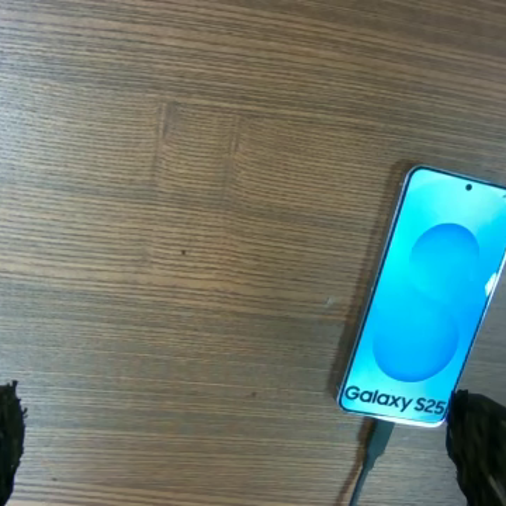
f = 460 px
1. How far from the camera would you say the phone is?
24.4 cm
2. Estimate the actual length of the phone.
14.6 cm
